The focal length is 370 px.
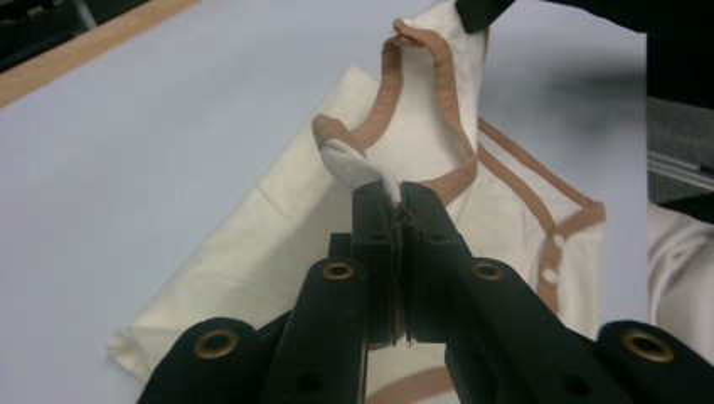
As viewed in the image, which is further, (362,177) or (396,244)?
(362,177)

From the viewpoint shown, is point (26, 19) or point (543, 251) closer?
point (543, 251)

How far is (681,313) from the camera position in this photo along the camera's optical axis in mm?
231

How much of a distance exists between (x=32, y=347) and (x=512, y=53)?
1.460ft

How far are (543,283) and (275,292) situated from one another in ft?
0.504

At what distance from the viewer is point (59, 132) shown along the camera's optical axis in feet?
0.967

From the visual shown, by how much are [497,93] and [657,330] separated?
308mm

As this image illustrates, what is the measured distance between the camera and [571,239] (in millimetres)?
230

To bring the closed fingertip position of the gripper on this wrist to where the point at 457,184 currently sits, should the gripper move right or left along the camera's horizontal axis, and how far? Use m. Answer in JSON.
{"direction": "right", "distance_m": 0.035}

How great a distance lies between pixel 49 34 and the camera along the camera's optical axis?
1632mm

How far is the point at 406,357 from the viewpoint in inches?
7.26

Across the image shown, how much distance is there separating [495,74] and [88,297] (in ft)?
1.205

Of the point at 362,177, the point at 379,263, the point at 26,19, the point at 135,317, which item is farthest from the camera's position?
the point at 26,19

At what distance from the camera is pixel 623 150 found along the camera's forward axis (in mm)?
287

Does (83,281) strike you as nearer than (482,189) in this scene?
Yes

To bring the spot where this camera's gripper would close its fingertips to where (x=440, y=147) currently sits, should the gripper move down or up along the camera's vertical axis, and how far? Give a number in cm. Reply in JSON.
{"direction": "up", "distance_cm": 3.4}

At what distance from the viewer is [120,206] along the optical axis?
0.810 ft

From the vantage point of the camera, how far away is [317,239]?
229 millimetres

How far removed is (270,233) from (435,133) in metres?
0.120

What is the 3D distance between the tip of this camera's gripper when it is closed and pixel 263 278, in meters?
0.123

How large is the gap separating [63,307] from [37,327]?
0.045ft

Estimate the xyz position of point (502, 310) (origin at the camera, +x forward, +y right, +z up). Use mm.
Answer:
(62, 25, -19)

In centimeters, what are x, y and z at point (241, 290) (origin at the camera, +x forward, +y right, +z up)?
(20.8, -6.6, -5.0)

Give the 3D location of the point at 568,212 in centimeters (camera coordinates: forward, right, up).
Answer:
(24.5, 14.2, -0.7)

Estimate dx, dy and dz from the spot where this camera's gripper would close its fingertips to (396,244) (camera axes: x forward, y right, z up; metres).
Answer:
(-0.024, 0.000, -0.003)

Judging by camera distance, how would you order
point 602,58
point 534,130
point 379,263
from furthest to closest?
point 602,58
point 534,130
point 379,263

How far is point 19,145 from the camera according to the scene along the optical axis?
284 millimetres
